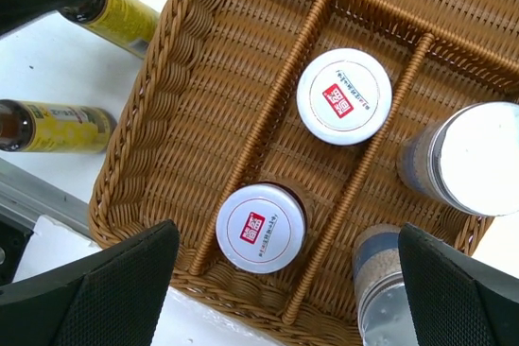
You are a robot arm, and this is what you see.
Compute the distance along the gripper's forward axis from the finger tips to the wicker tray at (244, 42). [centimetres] Approx. 23.0 cm.
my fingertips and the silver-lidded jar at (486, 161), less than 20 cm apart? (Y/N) Y
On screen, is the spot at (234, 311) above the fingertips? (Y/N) N.
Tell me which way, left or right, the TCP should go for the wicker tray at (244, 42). Left.
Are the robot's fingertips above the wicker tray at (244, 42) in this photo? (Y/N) N.
